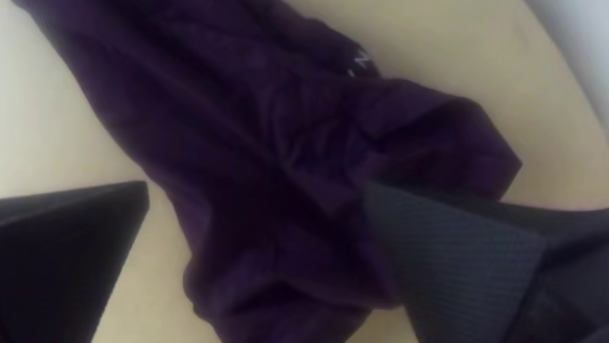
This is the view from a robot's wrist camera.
Q: depth from camera for the spot at 222,296
Roughly is fine. Write numbers in words.
A: eight inches
Q: Camera-to-crumpled t-shirt @ 259,112 range? Roughly is fine. Write numbers in words.
A: eight inches
Q: distance from camera to the spot at 306,52? Roughly is fine. Write numbers in words.
A: nine inches
Q: Looking at this photo, what's the depth of the spot at 408,99? Roughly is fine. Write numbers in words.
A: eight inches
Q: What is the direct line distance between the spot at 408,99 and the crumpled t-shirt @ 259,112? Roughly is fine. Write numbers in words.
A: four inches
Q: Let me know the depth of the spot at 212,49. Roughly is fine. Write numbers in words.
A: eight inches
Q: How far does the spot at 358,156 sit from the spot at 315,44? Roughly is fine. Write numbers in words.
A: three inches
